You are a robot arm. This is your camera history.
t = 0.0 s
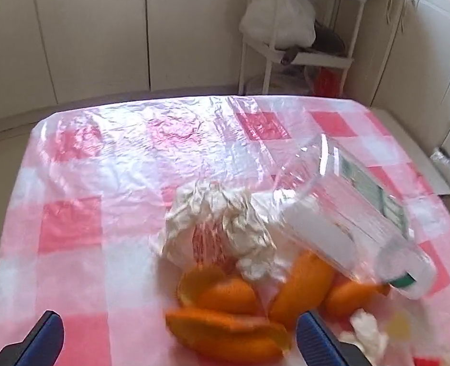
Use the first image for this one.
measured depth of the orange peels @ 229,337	16.0cm
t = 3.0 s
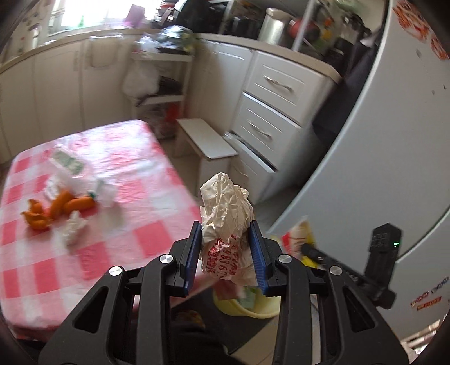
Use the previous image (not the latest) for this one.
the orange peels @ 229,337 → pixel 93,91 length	108.8cm
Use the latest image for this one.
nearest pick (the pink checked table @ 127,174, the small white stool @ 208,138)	the pink checked table
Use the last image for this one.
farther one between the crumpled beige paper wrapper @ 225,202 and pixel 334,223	pixel 334,223
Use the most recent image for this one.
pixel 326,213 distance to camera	43.5cm
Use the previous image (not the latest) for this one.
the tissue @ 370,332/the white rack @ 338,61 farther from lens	the white rack
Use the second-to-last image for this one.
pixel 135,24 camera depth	89.0cm
